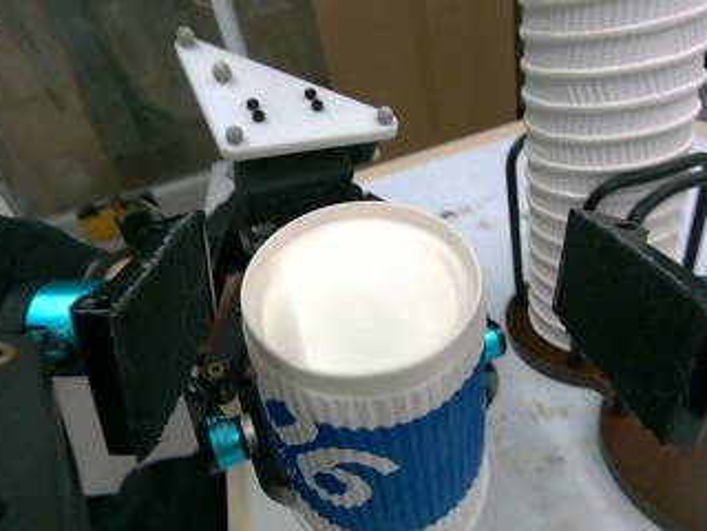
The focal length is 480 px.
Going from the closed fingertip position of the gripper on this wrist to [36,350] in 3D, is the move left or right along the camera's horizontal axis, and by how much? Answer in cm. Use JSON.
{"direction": "left", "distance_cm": 5.1}

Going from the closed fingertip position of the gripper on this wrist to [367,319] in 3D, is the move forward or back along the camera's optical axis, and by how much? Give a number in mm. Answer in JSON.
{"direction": "back", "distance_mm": 28}

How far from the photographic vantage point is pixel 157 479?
39.2 cm

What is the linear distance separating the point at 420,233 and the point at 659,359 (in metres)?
0.047

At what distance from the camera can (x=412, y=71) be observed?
5.955ft

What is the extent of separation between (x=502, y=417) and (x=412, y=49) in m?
1.745

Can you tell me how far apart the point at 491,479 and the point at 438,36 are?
5.899ft

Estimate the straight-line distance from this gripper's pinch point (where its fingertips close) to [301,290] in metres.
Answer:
0.028

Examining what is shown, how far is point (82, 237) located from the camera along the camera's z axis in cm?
224.4

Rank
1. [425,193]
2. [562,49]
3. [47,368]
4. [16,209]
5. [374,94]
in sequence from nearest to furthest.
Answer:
1. [47,368]
2. [562,49]
3. [425,193]
4. [374,94]
5. [16,209]

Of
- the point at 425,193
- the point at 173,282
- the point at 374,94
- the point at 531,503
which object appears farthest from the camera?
the point at 374,94

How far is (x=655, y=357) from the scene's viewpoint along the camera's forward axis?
0.262 ft

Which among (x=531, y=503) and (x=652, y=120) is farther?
(x=531, y=503)

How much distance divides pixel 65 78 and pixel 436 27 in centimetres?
170.4

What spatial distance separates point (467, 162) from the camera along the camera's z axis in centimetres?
58.1

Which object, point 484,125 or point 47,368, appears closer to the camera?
point 47,368

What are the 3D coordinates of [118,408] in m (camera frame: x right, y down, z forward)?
(-0.035, 0.021, 0.070)

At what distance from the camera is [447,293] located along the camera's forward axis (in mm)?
87

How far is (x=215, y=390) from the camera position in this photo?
16.0 cm

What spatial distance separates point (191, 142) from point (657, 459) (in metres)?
2.584

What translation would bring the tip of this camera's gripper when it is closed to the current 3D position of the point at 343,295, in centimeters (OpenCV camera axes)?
(-0.9, -0.1, -2.4)

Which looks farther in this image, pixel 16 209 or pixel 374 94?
pixel 16 209

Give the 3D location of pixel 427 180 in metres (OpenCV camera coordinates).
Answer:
(0.086, -0.099, 0.562)

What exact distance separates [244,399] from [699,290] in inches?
5.20

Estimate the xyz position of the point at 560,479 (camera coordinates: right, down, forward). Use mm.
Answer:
(103, 107, 240)

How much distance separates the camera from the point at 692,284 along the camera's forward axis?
0.075 metres

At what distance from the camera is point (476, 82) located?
6.083ft
